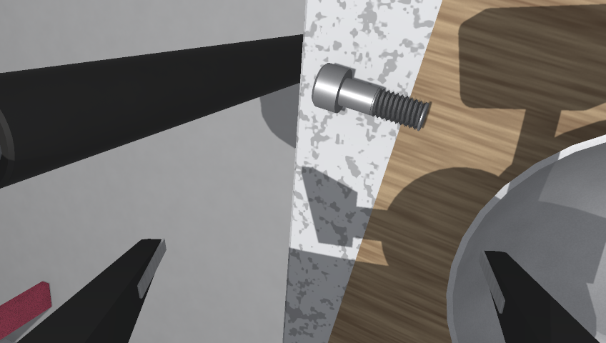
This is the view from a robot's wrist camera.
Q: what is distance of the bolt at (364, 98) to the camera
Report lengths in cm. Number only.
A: 26.0
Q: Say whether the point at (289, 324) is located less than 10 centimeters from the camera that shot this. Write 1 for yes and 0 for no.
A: 0
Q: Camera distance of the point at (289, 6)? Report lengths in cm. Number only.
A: 114.0
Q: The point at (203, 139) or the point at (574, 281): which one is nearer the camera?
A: point at (574, 281)
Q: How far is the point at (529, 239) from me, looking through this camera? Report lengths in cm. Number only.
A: 26.0
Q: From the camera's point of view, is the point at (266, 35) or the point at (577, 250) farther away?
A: point at (266, 35)
